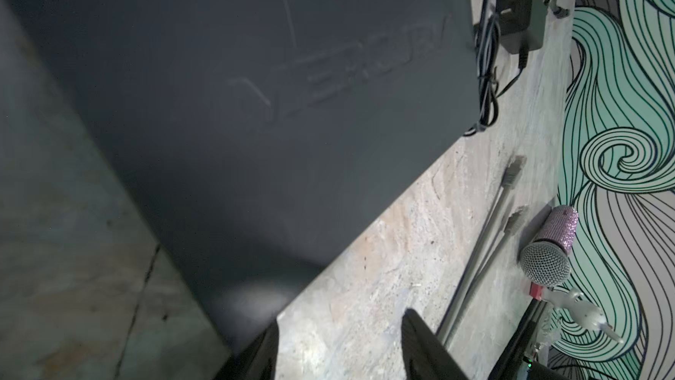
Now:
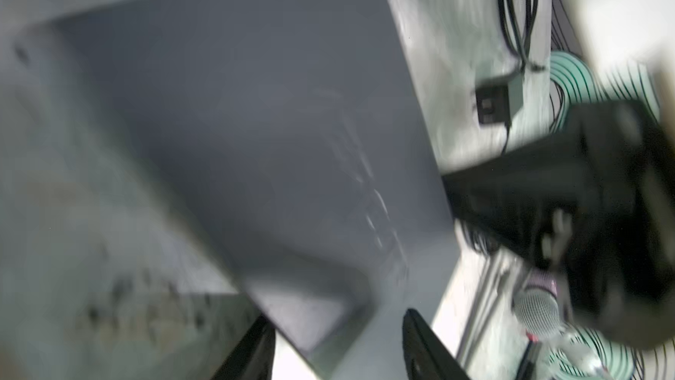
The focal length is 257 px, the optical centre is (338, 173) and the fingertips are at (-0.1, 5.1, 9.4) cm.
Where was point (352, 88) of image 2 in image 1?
out of view
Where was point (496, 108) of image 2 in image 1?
[518, 16]
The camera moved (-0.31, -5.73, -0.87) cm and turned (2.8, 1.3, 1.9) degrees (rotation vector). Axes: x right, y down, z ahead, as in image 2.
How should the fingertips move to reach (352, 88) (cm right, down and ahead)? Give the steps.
In image 1: out of view, so can't triangulate
Depth by eye ≈ 9.7 cm
Right of the camera ≈ 0.5 cm
Down from the camera ≈ -3.0 cm
Offset = (right, down, depth) - fingertips = (0.5, -3.0, 9.7) - (-0.1, 5.1, 9.4) = (0.6, -8.1, 0.3) cm
Between the fingers? no
